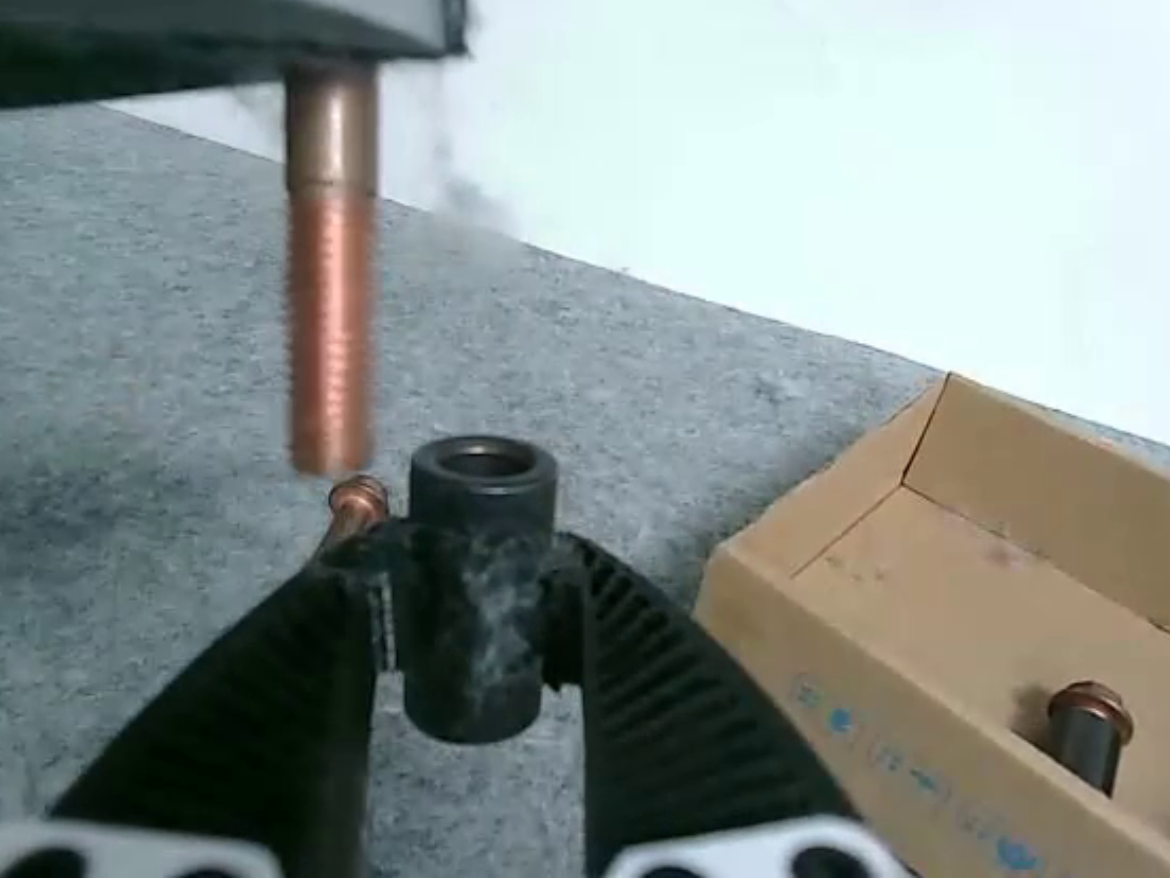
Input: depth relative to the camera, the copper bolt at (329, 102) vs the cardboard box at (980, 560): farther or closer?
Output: Closer.
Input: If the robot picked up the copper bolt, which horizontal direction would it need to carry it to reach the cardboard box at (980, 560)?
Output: Right.
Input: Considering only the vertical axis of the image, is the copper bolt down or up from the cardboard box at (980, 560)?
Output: Up.
